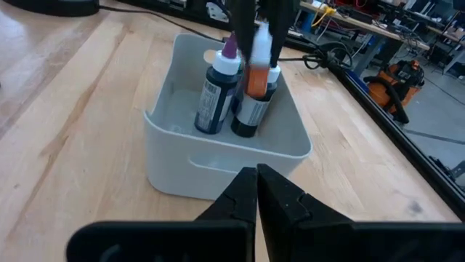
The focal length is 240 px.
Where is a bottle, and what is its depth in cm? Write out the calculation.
Pixel: (220, 84)
Edge pixels: (205, 79), (235, 87)
Span in the image = √((235 − 205)² + (87 − 79)²) = 31 px
Real span ≈ 3.3 cm
Depth = focal length × real span ÷ span in the image = 240 × 3.3 ÷ 31 = 25.5 cm
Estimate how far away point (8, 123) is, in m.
0.220
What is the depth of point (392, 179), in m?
0.341
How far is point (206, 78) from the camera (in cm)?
25.2
